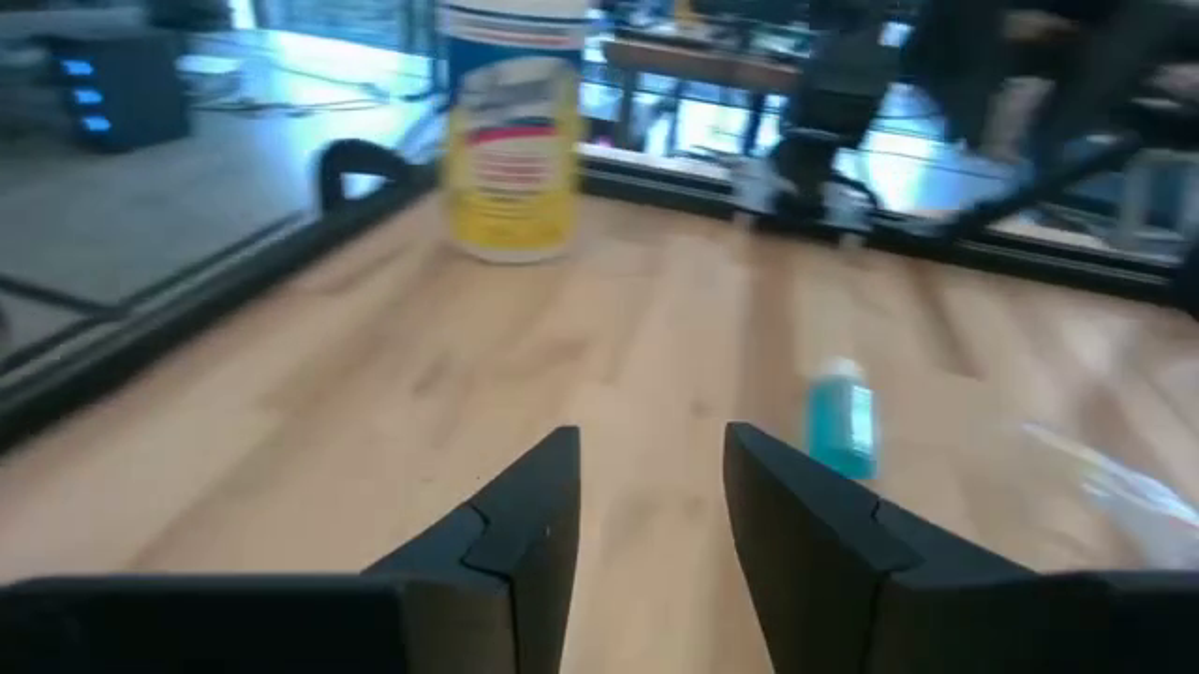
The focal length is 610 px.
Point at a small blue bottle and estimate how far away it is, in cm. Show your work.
Pixel: (843, 429)
Opposite edges: (808, 418), (873, 418)
Span in pixels = 873 - 808 = 65 px
Real span: about 3.6 cm
Depth = focal length * real span / span in pixels = 610 * 3.6 / 65 = 33.8 cm
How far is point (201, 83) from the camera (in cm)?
391.8
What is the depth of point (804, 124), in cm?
56.1
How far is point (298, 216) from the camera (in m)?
2.60
